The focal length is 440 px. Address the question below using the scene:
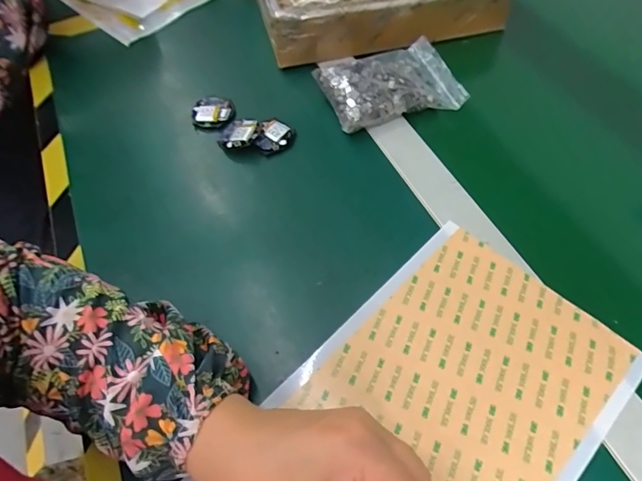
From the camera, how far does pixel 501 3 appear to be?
20.09 inches

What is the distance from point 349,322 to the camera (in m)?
0.331

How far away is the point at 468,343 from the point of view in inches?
12.32

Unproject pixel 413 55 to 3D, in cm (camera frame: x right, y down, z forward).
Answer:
(10.3, -20.5, 48.7)

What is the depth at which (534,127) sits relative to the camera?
2.154ft

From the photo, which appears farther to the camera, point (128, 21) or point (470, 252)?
point (128, 21)

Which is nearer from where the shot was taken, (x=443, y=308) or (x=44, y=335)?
(x=44, y=335)

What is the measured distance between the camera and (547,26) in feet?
2.254

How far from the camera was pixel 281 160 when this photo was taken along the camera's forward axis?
0.432m

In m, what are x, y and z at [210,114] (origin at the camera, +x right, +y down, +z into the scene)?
(-0.114, -0.132, 0.464)

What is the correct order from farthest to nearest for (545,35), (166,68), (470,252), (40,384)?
(545,35), (166,68), (470,252), (40,384)

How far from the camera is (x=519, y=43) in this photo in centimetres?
71.2

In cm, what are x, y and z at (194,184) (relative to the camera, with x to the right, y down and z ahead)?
(-12.1, -5.4, 43.0)

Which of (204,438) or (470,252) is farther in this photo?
(470,252)

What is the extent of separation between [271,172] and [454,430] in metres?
0.271

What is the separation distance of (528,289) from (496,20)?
365 mm

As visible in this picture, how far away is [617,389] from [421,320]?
0.440ft

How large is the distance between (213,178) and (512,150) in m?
0.479

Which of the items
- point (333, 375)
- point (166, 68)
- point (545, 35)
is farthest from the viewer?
point (545, 35)

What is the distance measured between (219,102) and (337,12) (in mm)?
156

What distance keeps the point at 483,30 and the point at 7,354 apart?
56.5 cm

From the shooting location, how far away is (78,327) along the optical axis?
0.266m

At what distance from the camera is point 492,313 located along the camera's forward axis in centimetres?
32.4
